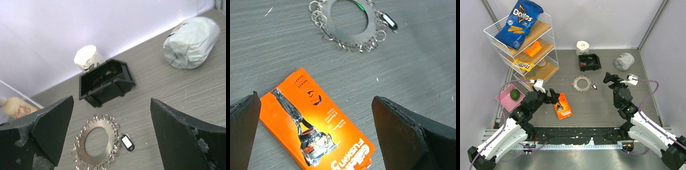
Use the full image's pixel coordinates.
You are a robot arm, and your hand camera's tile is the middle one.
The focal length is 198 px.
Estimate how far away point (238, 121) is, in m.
0.109
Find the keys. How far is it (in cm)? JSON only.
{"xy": [389, 21], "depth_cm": 43.9}
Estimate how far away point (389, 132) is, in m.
0.115
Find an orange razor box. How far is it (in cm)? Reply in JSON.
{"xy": [319, 129], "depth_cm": 29.2}
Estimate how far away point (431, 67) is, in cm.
43.5
